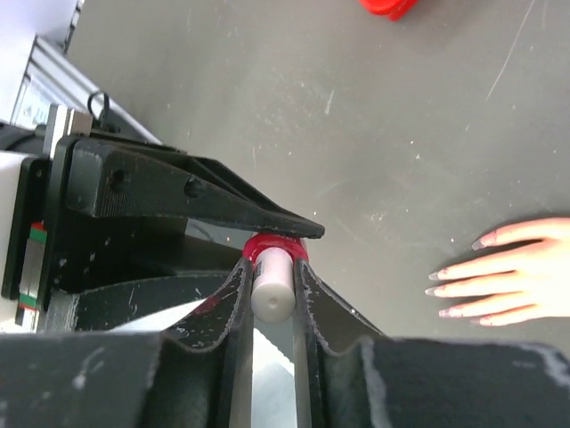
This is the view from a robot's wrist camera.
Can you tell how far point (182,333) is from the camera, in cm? The depth is 7.4 centimetres.
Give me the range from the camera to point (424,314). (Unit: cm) It's about 38.6 centimetres away.
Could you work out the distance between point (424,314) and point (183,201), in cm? Around 33.5 centimetres, point to point.
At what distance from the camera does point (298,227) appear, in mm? I'd say 177 millimetres.
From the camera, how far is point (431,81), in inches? Around 14.0 inches.
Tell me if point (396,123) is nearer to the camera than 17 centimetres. no
